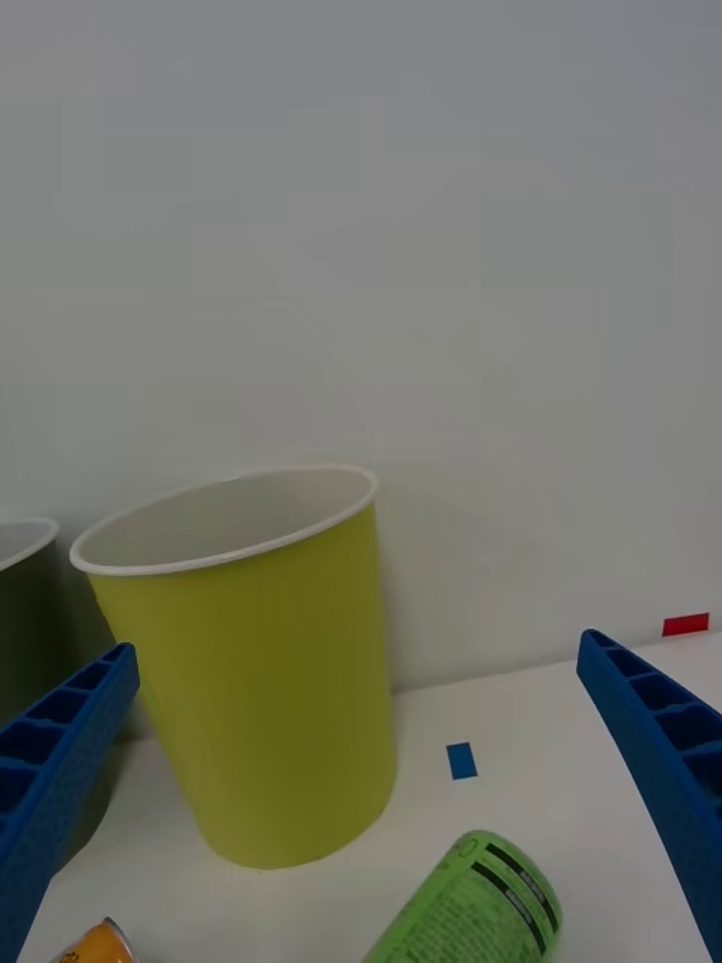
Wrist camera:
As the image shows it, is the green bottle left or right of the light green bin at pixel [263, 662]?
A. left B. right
B. right

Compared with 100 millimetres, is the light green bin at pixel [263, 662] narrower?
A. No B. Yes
A. No

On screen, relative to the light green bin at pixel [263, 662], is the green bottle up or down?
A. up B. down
B. down

